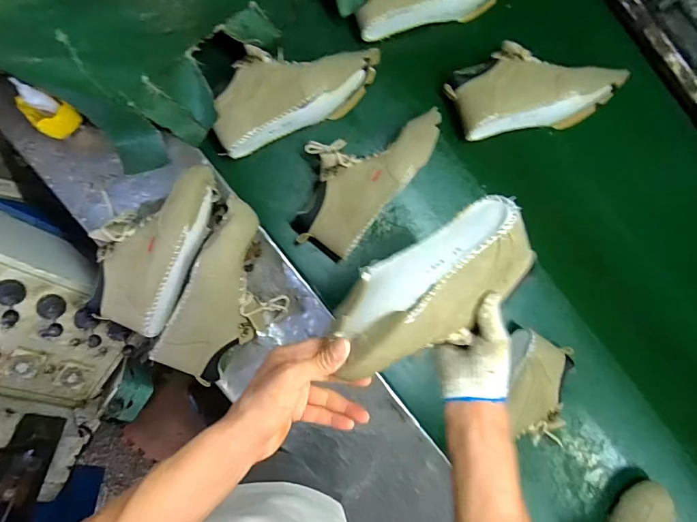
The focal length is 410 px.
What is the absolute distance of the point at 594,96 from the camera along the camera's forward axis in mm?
721

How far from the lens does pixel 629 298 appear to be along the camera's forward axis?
1128mm

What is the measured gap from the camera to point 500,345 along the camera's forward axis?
469 millimetres

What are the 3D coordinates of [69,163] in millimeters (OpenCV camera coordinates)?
(-451, -157, 669)

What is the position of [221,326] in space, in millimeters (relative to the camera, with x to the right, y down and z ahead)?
(-193, 100, 630)

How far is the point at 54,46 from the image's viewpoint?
49.0 cm

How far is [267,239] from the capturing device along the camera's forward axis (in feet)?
2.282

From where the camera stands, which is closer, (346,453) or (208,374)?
(208,374)

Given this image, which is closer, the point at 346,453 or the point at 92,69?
the point at 92,69

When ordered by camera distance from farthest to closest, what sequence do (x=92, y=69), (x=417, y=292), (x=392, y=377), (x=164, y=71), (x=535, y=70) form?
(x=392, y=377), (x=535, y=70), (x=164, y=71), (x=92, y=69), (x=417, y=292)

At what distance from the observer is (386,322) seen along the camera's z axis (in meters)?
0.425

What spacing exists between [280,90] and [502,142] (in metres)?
0.423

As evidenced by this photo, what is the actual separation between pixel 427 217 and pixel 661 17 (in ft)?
1.833

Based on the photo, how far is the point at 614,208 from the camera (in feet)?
3.532

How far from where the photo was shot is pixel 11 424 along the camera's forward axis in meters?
0.677

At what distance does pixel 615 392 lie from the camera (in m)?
0.827

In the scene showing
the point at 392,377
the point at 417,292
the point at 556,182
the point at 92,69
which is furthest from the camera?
the point at 556,182

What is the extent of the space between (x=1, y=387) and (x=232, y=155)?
542 millimetres

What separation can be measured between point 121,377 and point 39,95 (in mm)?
507

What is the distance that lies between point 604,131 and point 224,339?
0.997 m

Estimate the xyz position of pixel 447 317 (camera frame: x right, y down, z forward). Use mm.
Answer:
(106, 61, 440)

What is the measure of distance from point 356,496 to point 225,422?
0.449 metres

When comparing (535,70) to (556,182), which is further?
(556,182)
